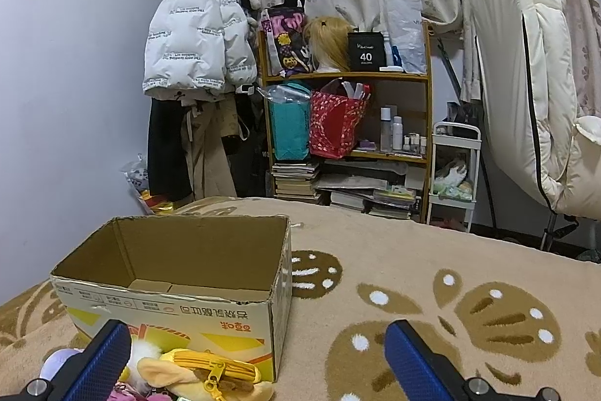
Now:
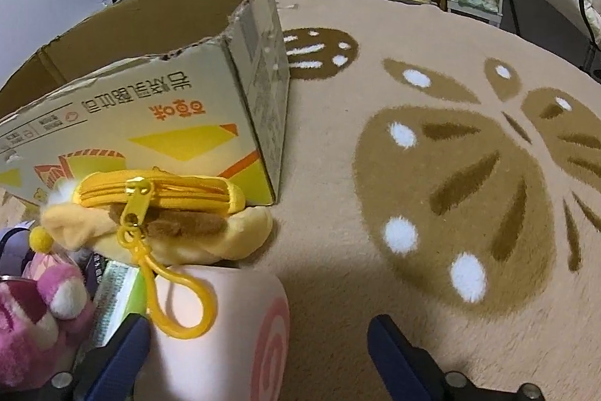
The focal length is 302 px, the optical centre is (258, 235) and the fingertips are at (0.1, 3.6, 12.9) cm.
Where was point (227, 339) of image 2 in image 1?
out of view
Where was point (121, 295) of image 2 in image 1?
out of view
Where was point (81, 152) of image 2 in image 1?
[162, 328]
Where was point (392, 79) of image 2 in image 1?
[361, 301]
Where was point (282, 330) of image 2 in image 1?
out of view
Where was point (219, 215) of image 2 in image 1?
[250, 383]
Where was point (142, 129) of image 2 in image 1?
[211, 330]
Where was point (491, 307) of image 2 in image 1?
out of view
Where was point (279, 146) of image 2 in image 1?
[281, 348]
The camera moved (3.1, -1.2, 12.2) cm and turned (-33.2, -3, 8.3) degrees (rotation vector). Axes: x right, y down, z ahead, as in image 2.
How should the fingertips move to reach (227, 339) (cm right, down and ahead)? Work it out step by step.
In image 1: out of view, so can't triangulate
Depth: about 9.1 cm
Right of the camera: about -1.0 cm
Down from the camera: about 3.3 cm
Offset = (right, down, depth) - fingertips = (-1.0, 3.3, 9.1) - (0.1, 3.6, 12.9) = (-1.1, -0.3, -3.8) cm
Would closing now pinch that exact spot? maybe
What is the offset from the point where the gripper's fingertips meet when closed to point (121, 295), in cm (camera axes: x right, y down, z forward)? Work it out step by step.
In image 1: out of view, so can't triangulate
Depth: about 11.8 cm
Right of the camera: about -5.8 cm
Down from the camera: about 2.6 cm
Offset = (right, down, depth) - fingertips = (-5.8, 2.6, 11.8) - (0.1, 3.6, 12.9) = (-5.9, -1.0, -1.1) cm
Would closing now pinch that exact spot? no
